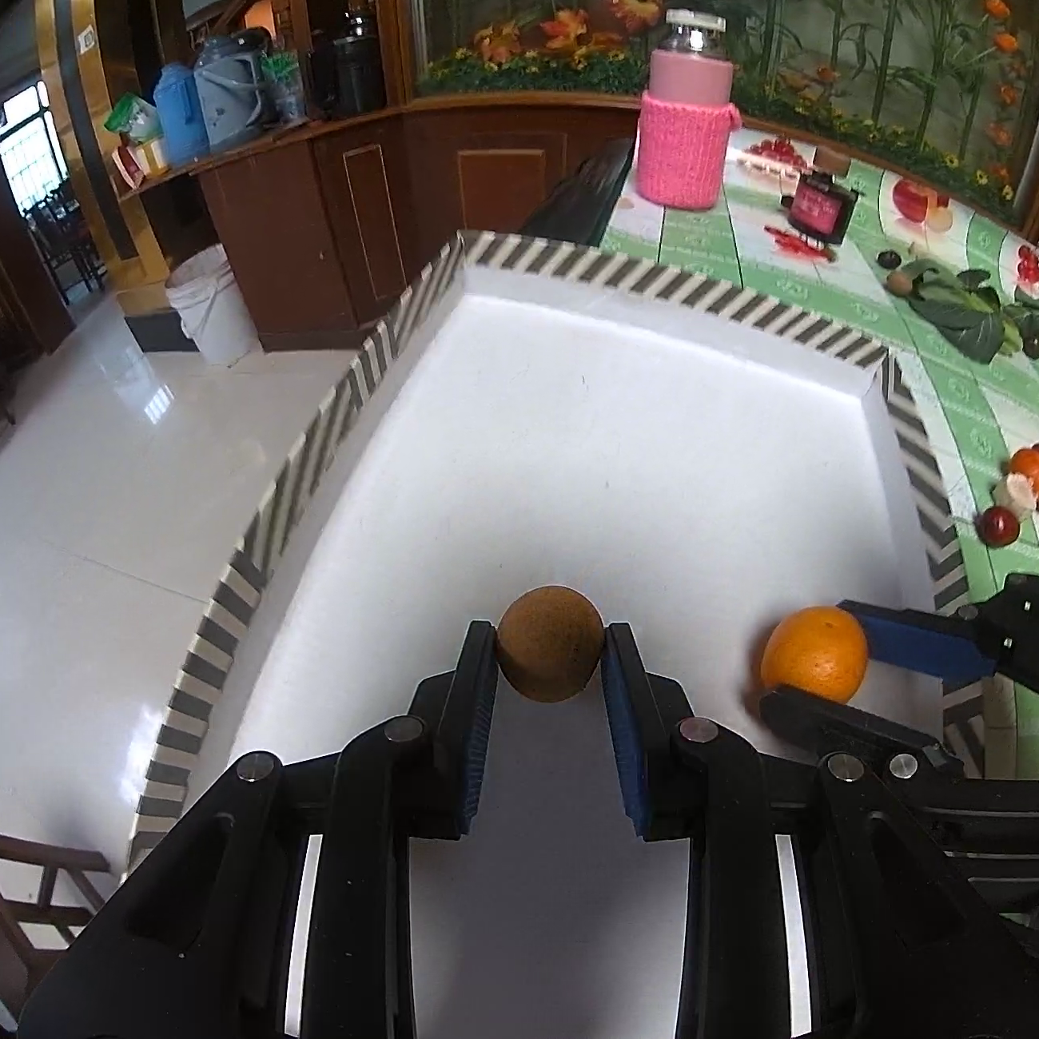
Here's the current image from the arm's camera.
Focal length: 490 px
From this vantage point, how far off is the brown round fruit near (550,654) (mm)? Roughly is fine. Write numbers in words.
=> One hundred seven millimetres
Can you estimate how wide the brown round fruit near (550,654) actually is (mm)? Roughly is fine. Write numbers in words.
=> Twenty-five millimetres
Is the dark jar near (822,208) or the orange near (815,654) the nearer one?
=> The orange
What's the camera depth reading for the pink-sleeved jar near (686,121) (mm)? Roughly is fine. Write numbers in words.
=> Two hundred eighty-two millimetres
